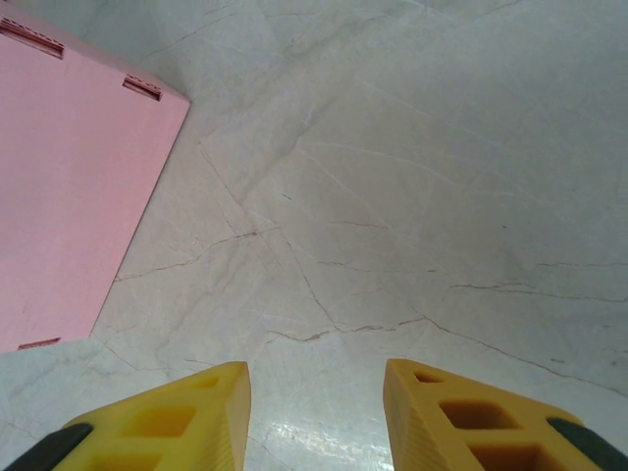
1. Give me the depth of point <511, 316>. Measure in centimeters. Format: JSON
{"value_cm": 12.8}
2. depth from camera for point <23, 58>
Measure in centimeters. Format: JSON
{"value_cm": 12.9}
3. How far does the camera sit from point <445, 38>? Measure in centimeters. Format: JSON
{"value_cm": 14.2}
